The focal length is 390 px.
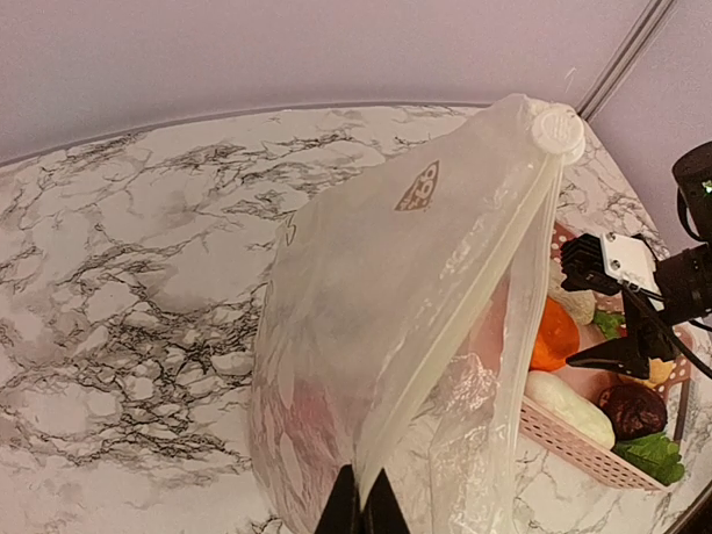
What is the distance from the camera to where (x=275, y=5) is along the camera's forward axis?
392mm

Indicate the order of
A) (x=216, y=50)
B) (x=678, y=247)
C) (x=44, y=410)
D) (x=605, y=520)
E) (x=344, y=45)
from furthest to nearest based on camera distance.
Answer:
(x=678, y=247), (x=344, y=45), (x=216, y=50), (x=605, y=520), (x=44, y=410)

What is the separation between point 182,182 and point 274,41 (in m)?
0.21

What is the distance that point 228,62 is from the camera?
441 mm

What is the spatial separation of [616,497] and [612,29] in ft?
2.44

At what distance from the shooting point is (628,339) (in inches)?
10.06

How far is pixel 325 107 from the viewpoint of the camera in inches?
21.31

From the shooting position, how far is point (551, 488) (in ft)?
1.07

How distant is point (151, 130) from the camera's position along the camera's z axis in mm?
455

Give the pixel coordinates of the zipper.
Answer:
(468,304)

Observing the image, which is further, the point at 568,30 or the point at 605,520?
the point at 568,30

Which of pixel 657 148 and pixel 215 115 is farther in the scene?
pixel 657 148

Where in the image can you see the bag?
(387, 291)

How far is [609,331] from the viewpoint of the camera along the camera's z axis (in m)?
0.40

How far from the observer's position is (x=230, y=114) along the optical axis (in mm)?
493

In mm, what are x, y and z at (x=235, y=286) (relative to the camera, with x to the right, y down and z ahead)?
(-119, 19, 376)

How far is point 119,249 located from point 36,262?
0.11 m

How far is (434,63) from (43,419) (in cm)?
66.8

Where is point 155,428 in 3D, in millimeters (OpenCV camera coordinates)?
(-178, 142, 295)
